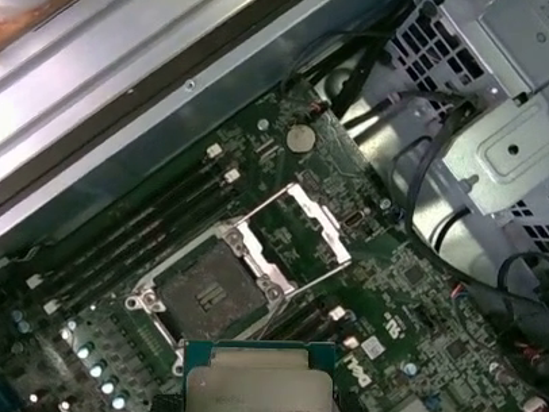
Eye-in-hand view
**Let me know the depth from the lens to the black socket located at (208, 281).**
36.4 cm

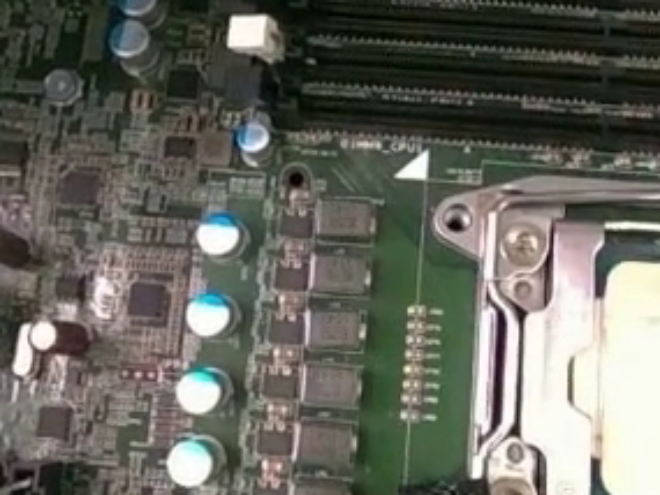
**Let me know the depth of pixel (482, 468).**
16.6 cm

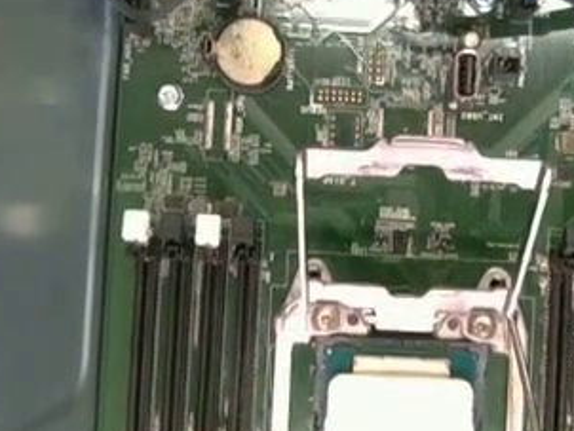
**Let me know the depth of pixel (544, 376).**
22.0 cm

